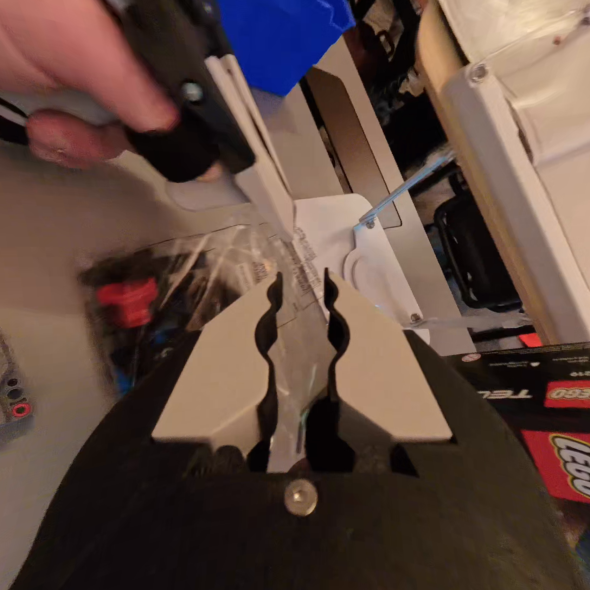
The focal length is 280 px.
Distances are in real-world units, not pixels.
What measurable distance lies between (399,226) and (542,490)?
41.6cm

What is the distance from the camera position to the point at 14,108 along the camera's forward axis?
0.450 feet

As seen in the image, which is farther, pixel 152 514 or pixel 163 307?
pixel 163 307

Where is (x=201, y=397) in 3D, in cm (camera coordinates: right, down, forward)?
(-2.3, 2.6, 7.2)

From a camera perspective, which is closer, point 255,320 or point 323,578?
point 323,578

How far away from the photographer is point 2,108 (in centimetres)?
13.8

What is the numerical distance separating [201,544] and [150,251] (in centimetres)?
19.6

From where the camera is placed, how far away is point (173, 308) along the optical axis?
200mm

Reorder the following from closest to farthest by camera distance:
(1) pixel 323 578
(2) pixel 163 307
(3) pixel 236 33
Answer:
(1) pixel 323 578, (2) pixel 163 307, (3) pixel 236 33

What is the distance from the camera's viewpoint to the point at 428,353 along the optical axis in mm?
84

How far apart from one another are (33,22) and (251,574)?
0.153m

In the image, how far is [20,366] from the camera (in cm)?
15.0

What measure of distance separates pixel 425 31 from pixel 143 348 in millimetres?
280

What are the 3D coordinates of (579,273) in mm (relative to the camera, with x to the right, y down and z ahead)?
(170, -13, 163)

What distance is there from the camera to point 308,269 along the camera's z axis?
286 mm

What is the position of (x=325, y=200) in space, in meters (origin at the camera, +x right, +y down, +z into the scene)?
(0.037, -0.110, 0.333)

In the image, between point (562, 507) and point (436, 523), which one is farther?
point (562, 507)

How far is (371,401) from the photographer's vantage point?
7.0cm

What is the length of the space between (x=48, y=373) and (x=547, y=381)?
0.821ft

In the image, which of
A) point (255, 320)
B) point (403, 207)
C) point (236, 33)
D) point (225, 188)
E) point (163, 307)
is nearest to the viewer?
point (255, 320)

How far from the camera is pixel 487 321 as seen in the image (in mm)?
244

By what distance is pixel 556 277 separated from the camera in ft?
0.551

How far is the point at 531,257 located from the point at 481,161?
70 mm
